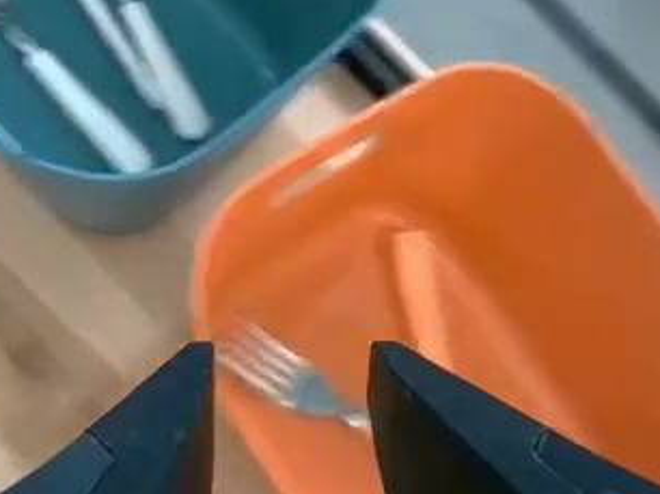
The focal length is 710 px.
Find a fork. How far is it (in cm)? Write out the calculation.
Location: (277, 372)
Opposite edges: (227, 337), (357, 429)
Size in pixels = sqrt((357 - 227)**2 + (429 - 337)**2) = 159 px
Physical size ~ 7.9 cm
Depth = focal length * physical size / size in pixels = 710 * 7.9 / 159 = 35.3 cm
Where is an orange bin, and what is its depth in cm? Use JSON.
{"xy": [544, 287], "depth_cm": 34.9}
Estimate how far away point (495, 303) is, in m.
0.377
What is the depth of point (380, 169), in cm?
34.8
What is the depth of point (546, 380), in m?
0.372
